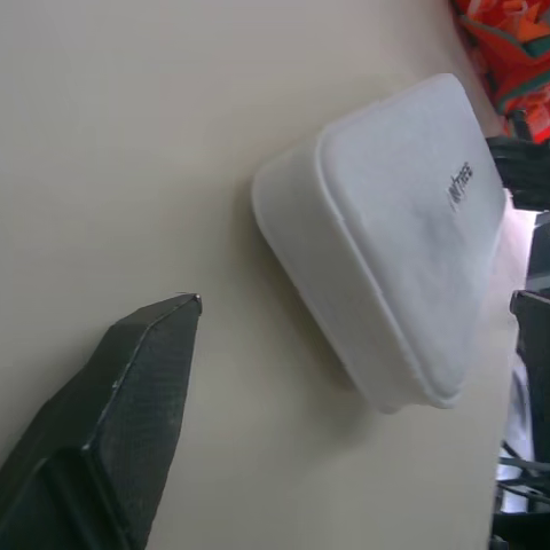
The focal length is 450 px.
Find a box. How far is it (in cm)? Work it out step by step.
Position in the image: (398, 241)
Edge pixels: (343, 118), (464, 378)
Span in pixels = √((464 - 343)² + (378 - 118)²) = 287 px
True span ≈ 7.7 cm
Depth = focal length × true span / span in pixels = 450 × 7.7 / 287 = 12.1 cm
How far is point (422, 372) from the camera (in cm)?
11.3
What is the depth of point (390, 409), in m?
0.123
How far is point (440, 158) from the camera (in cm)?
16.4
